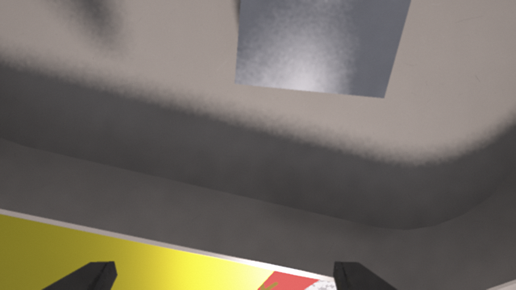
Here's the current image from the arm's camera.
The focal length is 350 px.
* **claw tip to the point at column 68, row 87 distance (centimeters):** 9.0
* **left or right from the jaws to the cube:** right
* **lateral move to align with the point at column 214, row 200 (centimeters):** left by 0.9
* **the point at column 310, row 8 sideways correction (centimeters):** right by 2.2
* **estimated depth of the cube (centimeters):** 8.7
